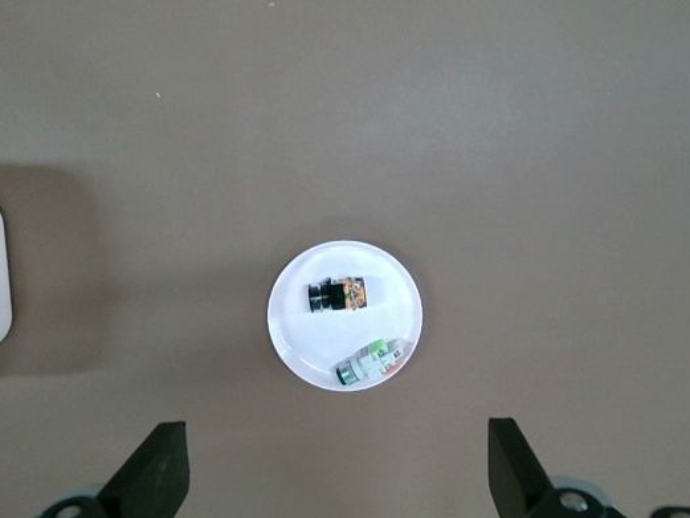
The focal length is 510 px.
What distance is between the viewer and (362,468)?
26.05 inches

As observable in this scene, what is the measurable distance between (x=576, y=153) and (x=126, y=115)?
53.4 centimetres

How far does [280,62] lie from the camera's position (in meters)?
0.589

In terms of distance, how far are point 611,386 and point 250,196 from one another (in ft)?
1.667

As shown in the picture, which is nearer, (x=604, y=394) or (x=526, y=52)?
(x=526, y=52)

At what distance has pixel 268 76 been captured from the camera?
59.2 cm

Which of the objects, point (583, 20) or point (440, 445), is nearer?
point (583, 20)

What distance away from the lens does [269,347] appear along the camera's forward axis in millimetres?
642

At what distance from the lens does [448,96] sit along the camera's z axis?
589mm

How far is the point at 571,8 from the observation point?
0.570m

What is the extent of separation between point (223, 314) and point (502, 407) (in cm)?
36.8

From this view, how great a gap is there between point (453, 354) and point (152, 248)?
1.276ft

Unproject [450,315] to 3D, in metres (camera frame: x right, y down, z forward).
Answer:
(0.131, 0.070, 0.629)

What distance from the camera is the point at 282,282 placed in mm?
617

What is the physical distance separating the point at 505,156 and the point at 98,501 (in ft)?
1.860

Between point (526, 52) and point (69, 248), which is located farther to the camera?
point (69, 248)

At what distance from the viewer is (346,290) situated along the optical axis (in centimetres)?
59.7

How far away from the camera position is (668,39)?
1.874 ft

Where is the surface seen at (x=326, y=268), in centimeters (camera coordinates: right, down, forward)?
(-2.2, 1.1, 62.0)

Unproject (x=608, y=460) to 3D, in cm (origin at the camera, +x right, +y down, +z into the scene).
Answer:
(34.2, 26.1, 65.1)

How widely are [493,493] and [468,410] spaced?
1.749ft
